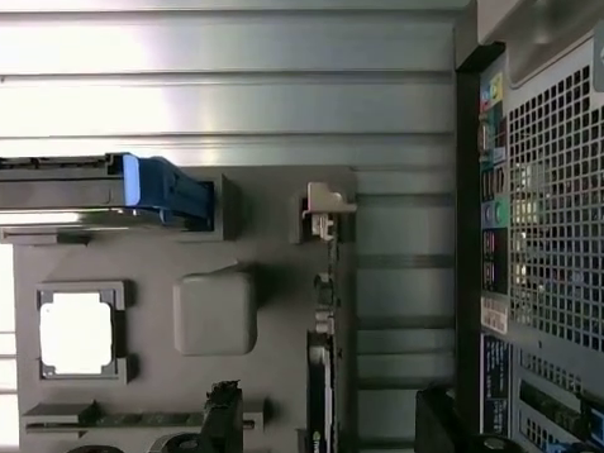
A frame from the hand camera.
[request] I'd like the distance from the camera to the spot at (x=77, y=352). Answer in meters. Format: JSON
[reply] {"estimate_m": 0.298}
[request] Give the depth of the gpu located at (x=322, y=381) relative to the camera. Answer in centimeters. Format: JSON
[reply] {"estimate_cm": 23.9}
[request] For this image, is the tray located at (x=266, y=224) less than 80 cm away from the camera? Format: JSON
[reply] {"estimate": true}
